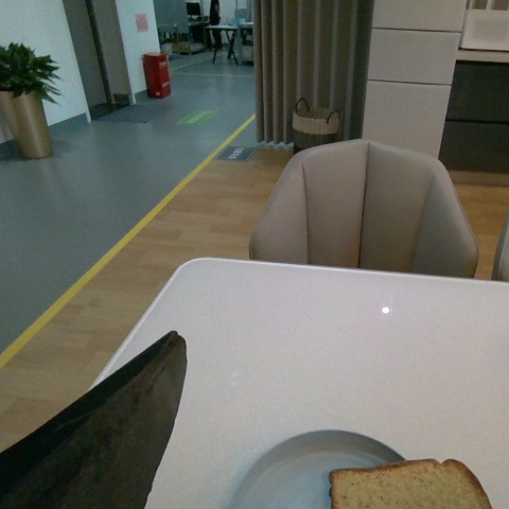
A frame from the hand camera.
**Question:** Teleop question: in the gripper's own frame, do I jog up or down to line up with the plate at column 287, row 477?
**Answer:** Move down.

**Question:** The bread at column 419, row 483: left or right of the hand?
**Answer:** I'd say right.

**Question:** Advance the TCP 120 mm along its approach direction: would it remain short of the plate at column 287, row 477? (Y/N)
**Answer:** Y

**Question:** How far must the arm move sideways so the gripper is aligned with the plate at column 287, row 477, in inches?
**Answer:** 1.6 in left, more or less.

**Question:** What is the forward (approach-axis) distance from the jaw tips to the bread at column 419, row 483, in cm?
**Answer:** About 16.1 cm along the axis.

